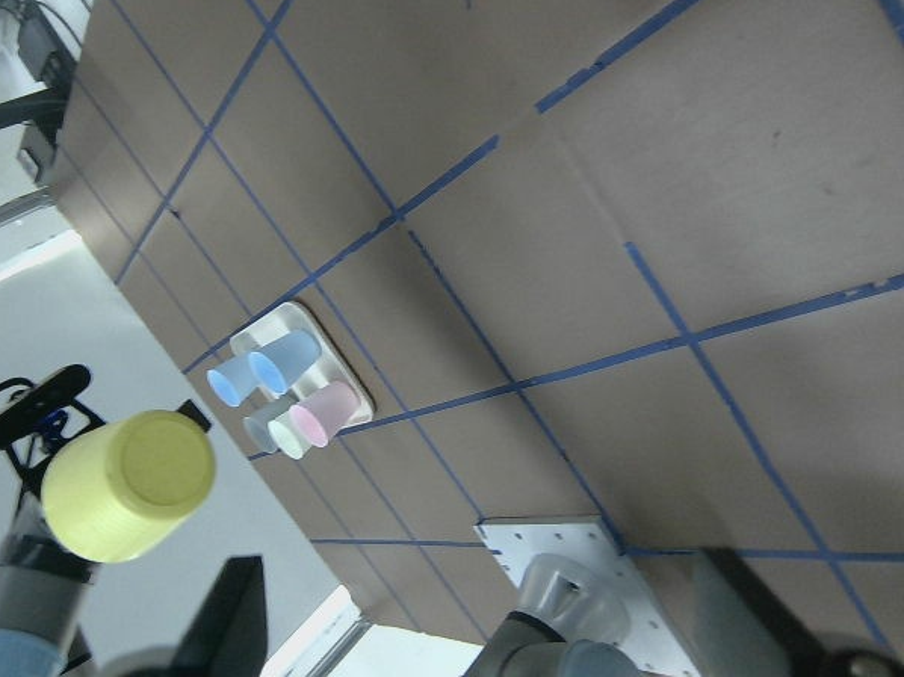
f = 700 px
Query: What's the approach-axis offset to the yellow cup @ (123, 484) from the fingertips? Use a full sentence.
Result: To be level with the yellow cup @ (123, 484), the gripper must still advance 25.3 cm.
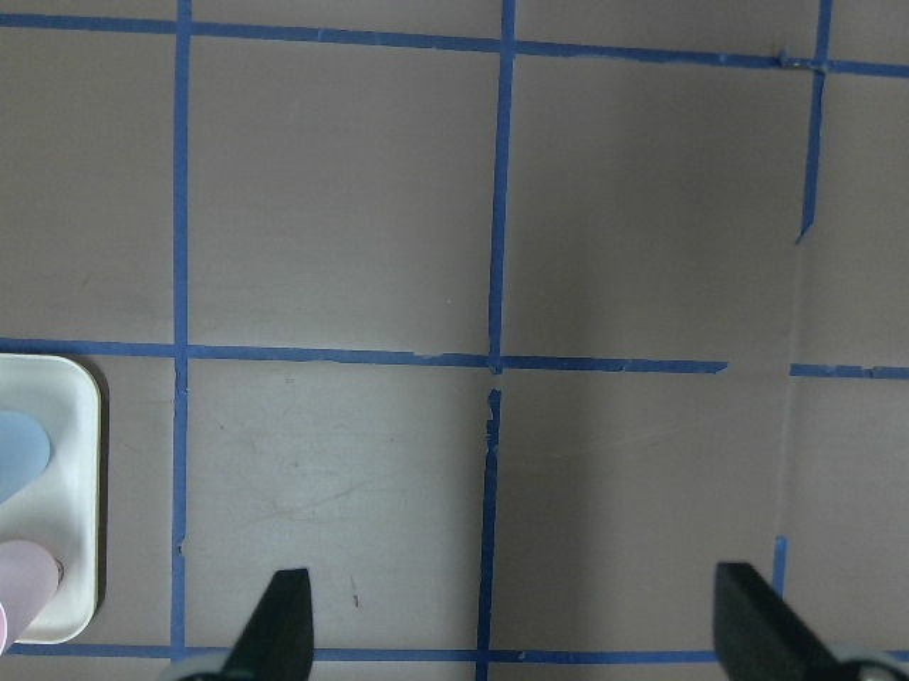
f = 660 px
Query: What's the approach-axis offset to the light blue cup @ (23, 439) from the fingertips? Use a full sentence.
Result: To be level with the light blue cup @ (23, 439), the gripper must still advance 29.9 cm.
